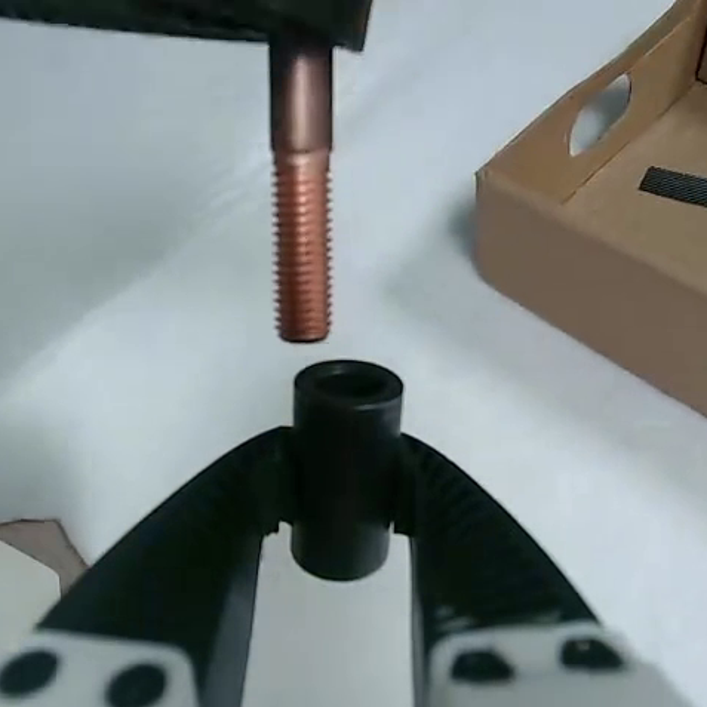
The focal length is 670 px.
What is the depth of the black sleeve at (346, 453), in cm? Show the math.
Actual size ≈ 4.5 cm
Opposite edges: (337, 580), (354, 361)
Size in the image = √((354 − 337)² + (580 − 361)²) = 220 px
Distance from the camera = focal length × actual size ÷ size in the image = 670 × 4.5 ÷ 220 = 13.7 cm
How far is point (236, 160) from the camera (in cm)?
40.1
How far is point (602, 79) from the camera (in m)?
0.312
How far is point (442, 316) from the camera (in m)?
0.311
